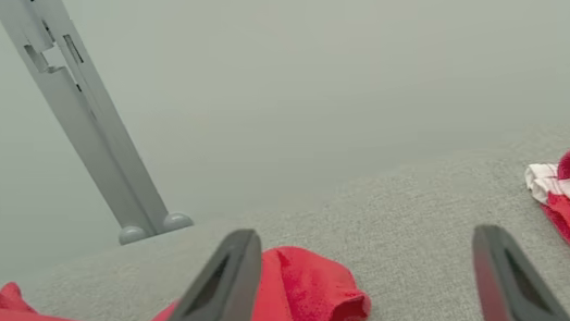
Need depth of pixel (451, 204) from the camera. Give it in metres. Roughly 0.348 m.
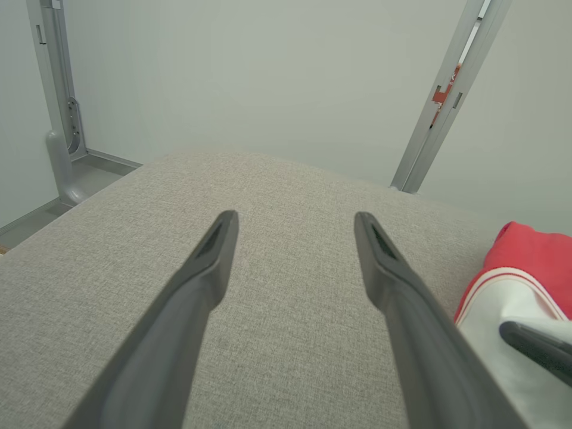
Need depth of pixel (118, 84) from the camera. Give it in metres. Roughly 0.808 m.
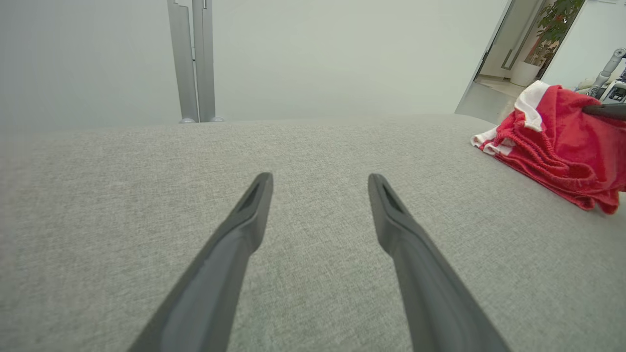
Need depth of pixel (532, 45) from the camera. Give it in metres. Roughly 3.591 m.
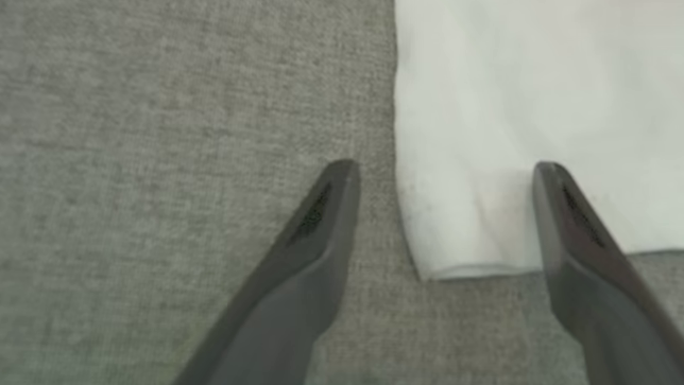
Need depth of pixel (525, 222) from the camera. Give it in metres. Roughly 0.097 m.
